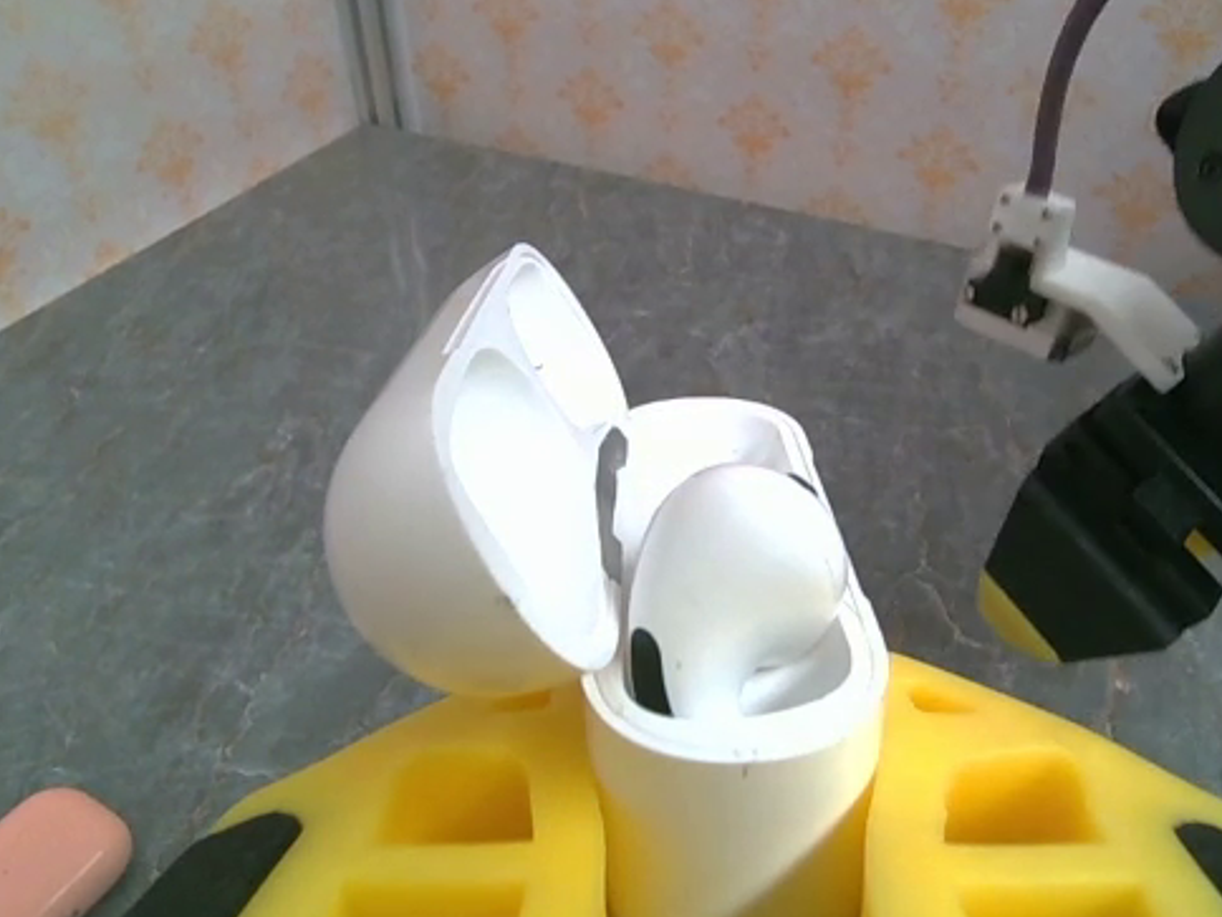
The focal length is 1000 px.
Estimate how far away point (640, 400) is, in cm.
53.9
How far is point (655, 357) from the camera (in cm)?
57.3
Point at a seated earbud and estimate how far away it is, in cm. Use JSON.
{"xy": [741, 577], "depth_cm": 6.8}
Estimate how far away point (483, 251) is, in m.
0.665
